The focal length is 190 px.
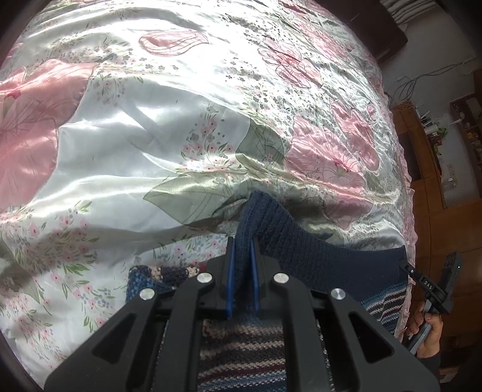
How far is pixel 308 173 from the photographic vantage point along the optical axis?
0.234m

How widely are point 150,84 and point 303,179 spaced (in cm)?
20.0

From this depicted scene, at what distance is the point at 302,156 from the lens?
22.5 centimetres

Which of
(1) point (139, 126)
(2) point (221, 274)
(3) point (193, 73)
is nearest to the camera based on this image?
(2) point (221, 274)

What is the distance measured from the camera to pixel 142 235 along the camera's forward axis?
0.116 metres

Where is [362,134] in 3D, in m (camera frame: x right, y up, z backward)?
(0.295, 0.157, -0.365)

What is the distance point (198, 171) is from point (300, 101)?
0.216 metres

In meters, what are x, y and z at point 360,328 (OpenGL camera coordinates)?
(0.046, -0.050, -0.046)

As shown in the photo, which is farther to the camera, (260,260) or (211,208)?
(211,208)

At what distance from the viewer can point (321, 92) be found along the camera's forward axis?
0.311 metres

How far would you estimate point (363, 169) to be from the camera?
327mm

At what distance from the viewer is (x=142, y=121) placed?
122mm

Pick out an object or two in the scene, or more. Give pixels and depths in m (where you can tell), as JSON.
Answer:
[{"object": "small knitted sweater", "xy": [316, 257]}, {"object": "satin bedspread", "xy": [156, 144], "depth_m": 0.135}]

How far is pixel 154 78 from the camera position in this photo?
0.428ft

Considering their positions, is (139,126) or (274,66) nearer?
(139,126)

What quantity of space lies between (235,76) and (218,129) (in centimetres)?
9.0

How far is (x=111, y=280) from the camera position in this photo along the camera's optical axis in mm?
106

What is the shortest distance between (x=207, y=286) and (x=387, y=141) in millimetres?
687
